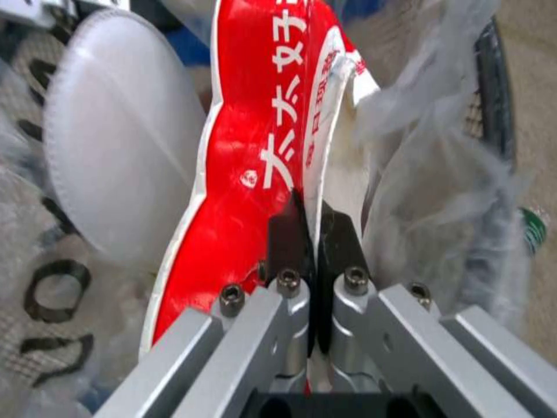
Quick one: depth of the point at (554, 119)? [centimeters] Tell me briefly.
The point at (554, 119) is at a depth of 59.3 cm.
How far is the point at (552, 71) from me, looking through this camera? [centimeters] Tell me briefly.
The distance from the camera to the point at (552, 71) is 64.7 cm.
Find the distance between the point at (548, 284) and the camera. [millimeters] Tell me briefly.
The camera sees the point at (548, 284) at a depth of 460 mm.
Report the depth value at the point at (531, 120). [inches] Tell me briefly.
The depth of the point at (531, 120) is 23.4 in.
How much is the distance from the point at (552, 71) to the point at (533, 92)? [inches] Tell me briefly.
The straight-line distance between the point at (552, 71) and the point at (533, 92) is 3.0 in.
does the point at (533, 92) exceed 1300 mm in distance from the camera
no
